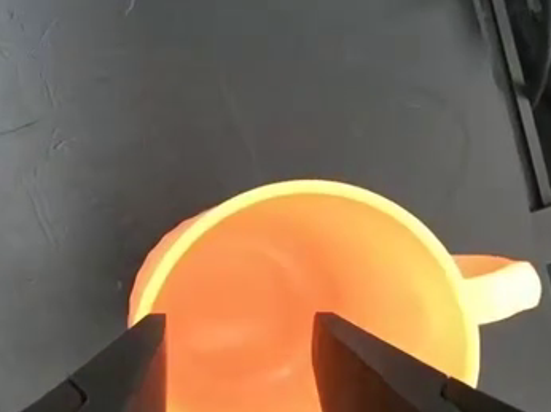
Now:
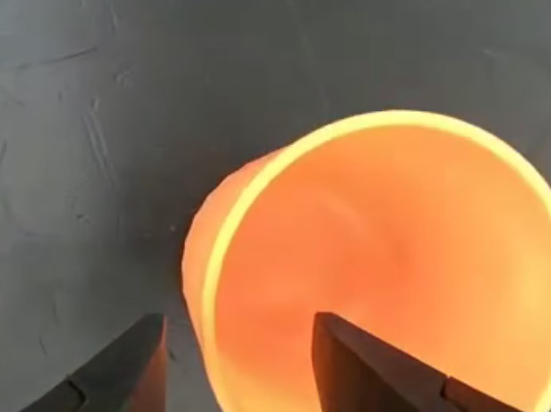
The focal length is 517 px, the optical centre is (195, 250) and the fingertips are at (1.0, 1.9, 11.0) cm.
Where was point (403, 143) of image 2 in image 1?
[313, 206]
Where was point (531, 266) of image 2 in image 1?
[434, 305]
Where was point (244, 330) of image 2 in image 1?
[189, 374]
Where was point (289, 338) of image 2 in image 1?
[233, 381]
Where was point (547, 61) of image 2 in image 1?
[455, 106]
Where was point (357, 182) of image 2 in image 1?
[283, 236]
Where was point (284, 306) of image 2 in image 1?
[229, 348]
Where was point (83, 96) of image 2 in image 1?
[26, 165]
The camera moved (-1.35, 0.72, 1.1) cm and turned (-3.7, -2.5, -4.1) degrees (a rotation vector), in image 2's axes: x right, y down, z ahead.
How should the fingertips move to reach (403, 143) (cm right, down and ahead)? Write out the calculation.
Same point in image 1: (313, 206)
Lens distortion: small
Without the rotation = (313, 206) rotated by (3.7, 2.5, 4.1) degrees = (342, 181)
Parallax in x = 342 - 403 = -61 px
Pixels from centre = 342 - 195 = 147 px
Depth = (focal length * move right - pixels from centre * move ahead) / parallax = (517 * (-1.35) - 147 * 1.1) / (-61) = (-697.95 - 161.7) / (-61) = -859.65 / (-61) = 14.1 cm
Right of the camera = (x - centre x) * depth / focal length = (403 - 195) * 14.1 / 517 = 5.7 cm
Down from the camera = (y - centre y) * depth / focal length = (143 - 250) * 14.1 / 517 = -2.9 cm
Offset = (right, down, depth) - fingertips = (5.7, -2.9, 14.1) - (1.0, 1.9, 11.0) = (4.7, -4.8, 3.1) cm
Between the fingers? no
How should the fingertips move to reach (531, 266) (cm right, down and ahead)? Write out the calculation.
Same point in image 1: (434, 305)
Lens distortion: small
Without the rotation = (434, 305) rotated by (3.7, 2.5, 4.1) degrees = (457, 290)
Parallax in x = 457 - 531 = -74 px
Pixels from centre = 457 - 195 = 262 px
Depth = (focal length * move right - pixels from centre * move ahead) / parallax = (517 * (-1.35) - 262 * 1.1) / (-74) = (-697.95 - 288.2) / (-74) = -986.15 / (-74) = 13.3 cm
Right of the camera = (x - centre x) * depth / focal length = (531 - 195) * 13.3 / 517 = 8.6 cm
Down from the camera = (y - centre y) * depth / focal length = (266 - 250) * 13.3 / 517 = 0.4 cm
Offset = (right, down, depth) - fingertips = (8.6, 0.4, 13.3) - (1.0, 1.9, 11.0) = (7.6, -1.5, 2.3) cm
Between the fingers? no
